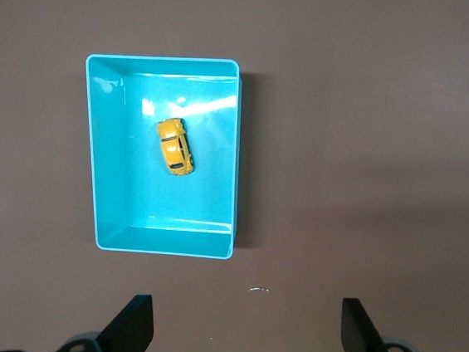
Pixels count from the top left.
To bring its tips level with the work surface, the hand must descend 18.2 inches.
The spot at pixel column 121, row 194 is 1.2 inches above the work surface.
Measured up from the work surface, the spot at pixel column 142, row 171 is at 0.0 inches.
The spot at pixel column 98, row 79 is 2.8 inches above the work surface.
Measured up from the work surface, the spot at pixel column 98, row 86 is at 2.8 inches.
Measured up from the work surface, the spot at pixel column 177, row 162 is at 1.0 inches.
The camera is 24.0 inches above the work surface.
